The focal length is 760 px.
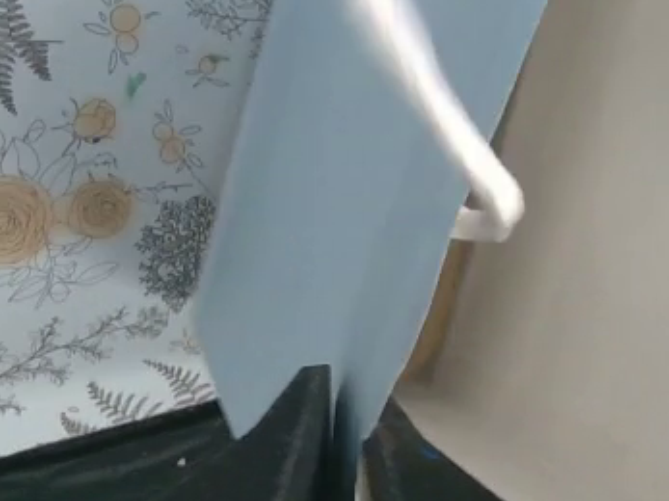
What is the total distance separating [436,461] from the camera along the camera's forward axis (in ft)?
0.309

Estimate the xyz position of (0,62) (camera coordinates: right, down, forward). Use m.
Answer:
(-0.130, -0.073, 0.300)

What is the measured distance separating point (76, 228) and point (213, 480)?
272mm

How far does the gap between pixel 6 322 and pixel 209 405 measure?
0.406 feet

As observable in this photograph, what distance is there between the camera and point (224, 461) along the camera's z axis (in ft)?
0.308

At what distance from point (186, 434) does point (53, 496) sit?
75 millimetres

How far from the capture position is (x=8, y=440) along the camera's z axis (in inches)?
13.76

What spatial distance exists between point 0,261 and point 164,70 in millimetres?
109

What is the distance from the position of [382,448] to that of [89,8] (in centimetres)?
26.7

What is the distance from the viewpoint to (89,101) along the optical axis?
325mm

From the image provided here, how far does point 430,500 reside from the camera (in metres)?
0.082

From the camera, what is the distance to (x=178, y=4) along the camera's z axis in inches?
13.19

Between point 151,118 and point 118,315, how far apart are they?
95 millimetres

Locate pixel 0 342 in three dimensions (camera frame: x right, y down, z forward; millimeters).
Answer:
(-147, 41, 334)

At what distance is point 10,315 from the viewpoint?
33.2 cm

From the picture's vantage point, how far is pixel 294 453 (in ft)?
0.328

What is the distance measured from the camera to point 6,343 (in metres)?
0.336

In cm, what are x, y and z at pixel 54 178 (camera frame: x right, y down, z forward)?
(-11.9, -3.0, 32.6)
